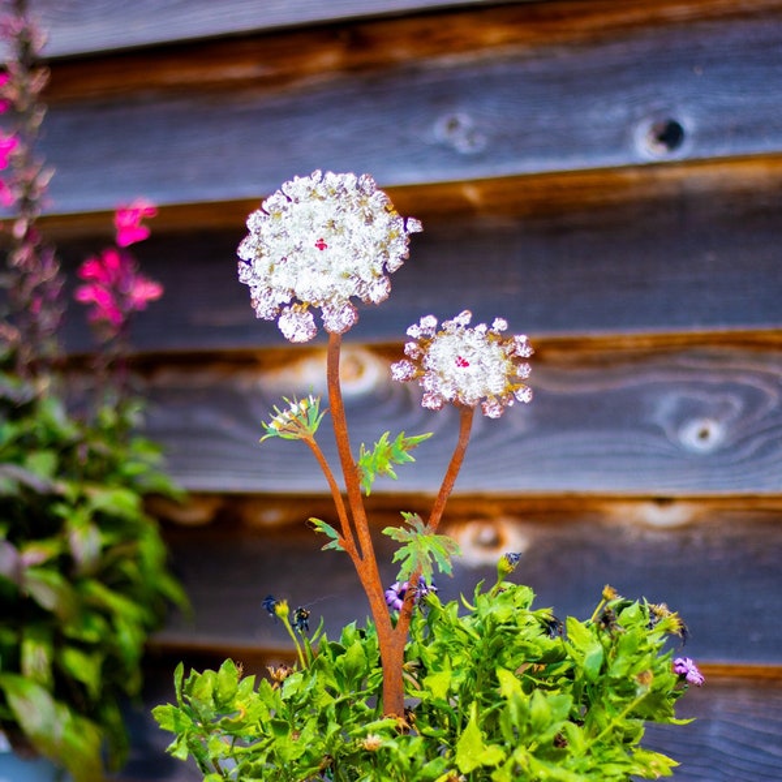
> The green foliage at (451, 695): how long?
39.3 centimetres
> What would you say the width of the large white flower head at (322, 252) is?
12.1 centimetres
